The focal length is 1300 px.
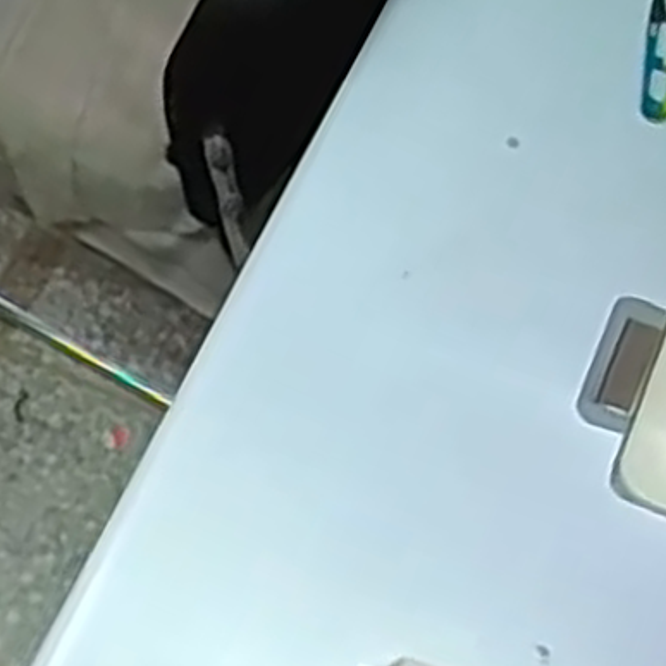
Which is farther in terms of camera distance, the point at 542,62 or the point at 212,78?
the point at 212,78

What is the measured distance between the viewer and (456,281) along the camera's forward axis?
2.294 feet

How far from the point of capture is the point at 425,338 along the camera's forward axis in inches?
27.07

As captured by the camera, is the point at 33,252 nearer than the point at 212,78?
No

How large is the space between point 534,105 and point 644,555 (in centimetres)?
26.4

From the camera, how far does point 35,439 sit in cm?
144.5

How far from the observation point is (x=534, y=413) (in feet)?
2.201

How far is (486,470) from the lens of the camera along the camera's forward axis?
2.144 feet

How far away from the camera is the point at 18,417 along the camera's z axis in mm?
1455

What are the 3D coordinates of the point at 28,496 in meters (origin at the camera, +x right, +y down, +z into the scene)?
(-0.327, 0.176, 1.422)

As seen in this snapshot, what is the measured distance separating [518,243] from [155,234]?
453 millimetres

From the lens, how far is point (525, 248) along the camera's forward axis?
2.312 feet

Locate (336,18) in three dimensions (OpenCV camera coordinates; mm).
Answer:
(2, -188, 781)

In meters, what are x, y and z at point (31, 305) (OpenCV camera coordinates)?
(-0.346, -0.032, 1.524)

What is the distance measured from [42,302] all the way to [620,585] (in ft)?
3.347

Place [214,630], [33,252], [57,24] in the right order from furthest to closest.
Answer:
[33,252] > [57,24] > [214,630]

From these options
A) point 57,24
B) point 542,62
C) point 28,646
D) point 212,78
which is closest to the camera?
point 542,62

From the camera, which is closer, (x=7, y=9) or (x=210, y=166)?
(x=210, y=166)

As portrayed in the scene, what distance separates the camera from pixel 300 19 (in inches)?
30.27

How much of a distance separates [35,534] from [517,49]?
86.1 cm

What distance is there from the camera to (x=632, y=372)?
2.232 ft

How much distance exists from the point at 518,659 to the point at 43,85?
0.660 m

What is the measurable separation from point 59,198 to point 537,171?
0.518 meters
